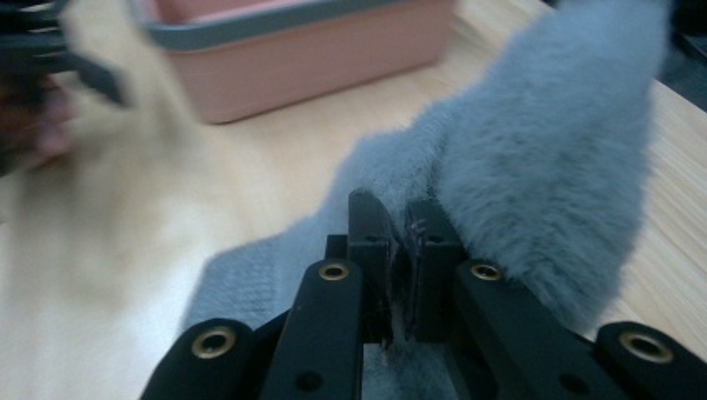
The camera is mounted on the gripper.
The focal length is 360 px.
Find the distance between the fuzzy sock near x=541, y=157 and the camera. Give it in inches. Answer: Approximately 3.4 in.
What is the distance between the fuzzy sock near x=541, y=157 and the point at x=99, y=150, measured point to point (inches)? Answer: Approximately 12.3 in.
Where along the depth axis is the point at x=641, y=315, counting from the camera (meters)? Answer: Approximately 0.215 m.
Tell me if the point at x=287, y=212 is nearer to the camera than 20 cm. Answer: no
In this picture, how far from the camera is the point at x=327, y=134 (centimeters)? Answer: 29.7 cm from the camera.
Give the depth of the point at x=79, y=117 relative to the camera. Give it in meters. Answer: I'd estimate 0.302 m.
